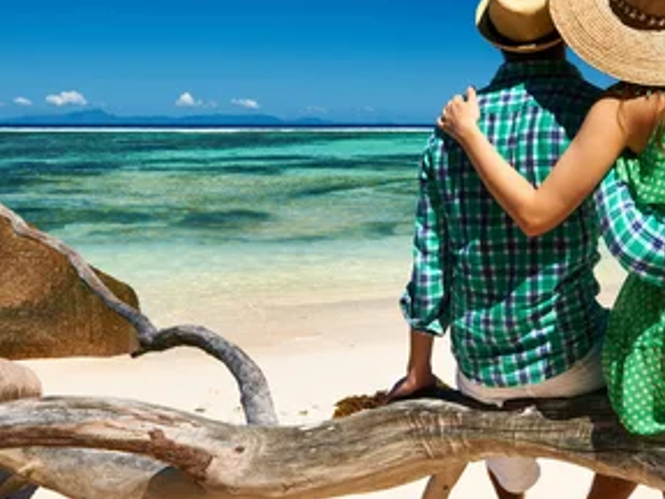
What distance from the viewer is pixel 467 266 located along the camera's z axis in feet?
7.67

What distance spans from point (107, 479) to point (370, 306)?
6.03m

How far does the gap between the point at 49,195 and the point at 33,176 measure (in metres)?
6.55

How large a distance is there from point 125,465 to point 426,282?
4.06ft

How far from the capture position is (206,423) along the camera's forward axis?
9.19ft

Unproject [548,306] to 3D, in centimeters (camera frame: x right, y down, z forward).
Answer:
(55, 15, 227)

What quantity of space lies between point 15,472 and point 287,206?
1568cm

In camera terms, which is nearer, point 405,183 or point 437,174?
point 437,174

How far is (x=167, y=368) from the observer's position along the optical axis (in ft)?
21.3

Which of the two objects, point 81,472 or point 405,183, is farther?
point 405,183

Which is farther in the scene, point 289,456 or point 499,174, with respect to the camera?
point 289,456

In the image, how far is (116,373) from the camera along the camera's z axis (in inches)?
249

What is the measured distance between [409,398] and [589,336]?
0.56 metres

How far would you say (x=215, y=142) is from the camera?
207 ft

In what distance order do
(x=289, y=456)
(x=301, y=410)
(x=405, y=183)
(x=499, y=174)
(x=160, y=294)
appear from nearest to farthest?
(x=499, y=174), (x=289, y=456), (x=301, y=410), (x=160, y=294), (x=405, y=183)

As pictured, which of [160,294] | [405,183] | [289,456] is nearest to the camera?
[289,456]

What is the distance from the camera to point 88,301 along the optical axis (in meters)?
6.71

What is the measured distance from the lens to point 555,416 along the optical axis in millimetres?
2354

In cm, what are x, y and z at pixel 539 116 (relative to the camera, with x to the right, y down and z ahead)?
(51, -33, 216)

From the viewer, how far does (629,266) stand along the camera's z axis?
195 cm

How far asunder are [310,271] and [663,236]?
921 centimetres

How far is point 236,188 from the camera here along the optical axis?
2385 cm

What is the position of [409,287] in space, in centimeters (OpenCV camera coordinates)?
(22, 10, 248)
